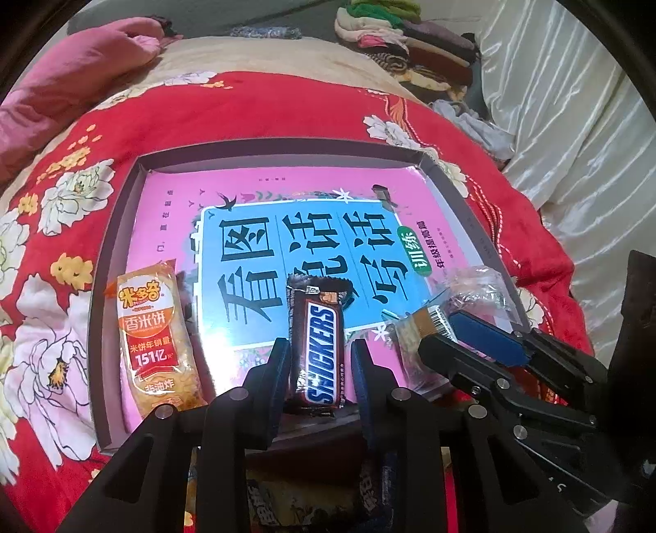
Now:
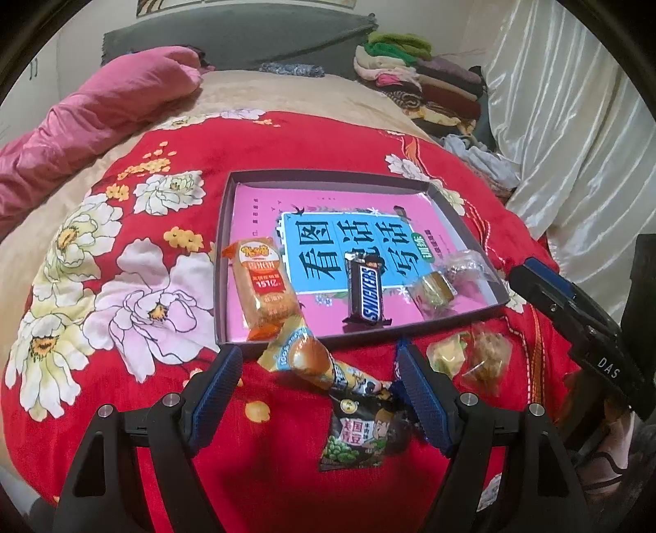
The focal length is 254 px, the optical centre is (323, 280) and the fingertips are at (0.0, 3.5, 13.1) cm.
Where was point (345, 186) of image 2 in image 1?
[303, 159]
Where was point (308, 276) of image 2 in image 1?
[229, 319]
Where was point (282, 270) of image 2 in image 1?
[179, 323]
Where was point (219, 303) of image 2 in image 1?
[100, 382]
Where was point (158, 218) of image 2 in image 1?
[52, 240]
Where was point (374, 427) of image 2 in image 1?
out of view
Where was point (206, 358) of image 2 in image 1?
[98, 459]
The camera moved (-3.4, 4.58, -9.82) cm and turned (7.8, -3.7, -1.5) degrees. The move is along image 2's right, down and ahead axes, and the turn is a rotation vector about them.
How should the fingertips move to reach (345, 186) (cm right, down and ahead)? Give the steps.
In image 1: (303, 159)
Lens distortion: too large to triangulate
Depth ≈ 33.6 cm
Right of the camera ≈ 3.1 cm
Down from the camera ≈ -13.1 cm
From the fingertips = (right, down, depth) - fingertips = (3.1, -13.1, 33.6) - (0.0, 3.5, 13.1) = (3.1, -16.6, 20.5) cm
Between the fingers? no
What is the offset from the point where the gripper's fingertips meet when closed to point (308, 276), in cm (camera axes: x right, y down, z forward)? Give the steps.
In image 1: (229, 319)
Lens distortion: small
With the camera's turn undone = (229, 319) rotated by (-7.8, 3.7, 1.5) degrees = (243, 352)
Shift in y = 352 - 276 = 76 px
Pixels from centre = 352 - 280 = 72 px
Depth = (focal length × move down - pixels from centre × move ahead) / shift = (254 × 4.58 - 72 × (-9.82)) / 76 = (1163.32 - (-707.04)) / 76 = 1870.36 / 76 = 24.6 cm
Right of the camera = (x - centre x) × depth / focal length = (308 - 323) × 24.6 / 254 = -1.5 cm
Down from the camera = (y - centre y) × depth / focal length = (276 - 280) × 24.6 / 254 = -0.4 cm
From the fingertips = (right, down, depth) - fingertips = (-1.5, -0.4, 24.6) - (0.0, 3.5, 13.1) = (-1.5, -3.9, 11.5) cm
Between the fingers? no
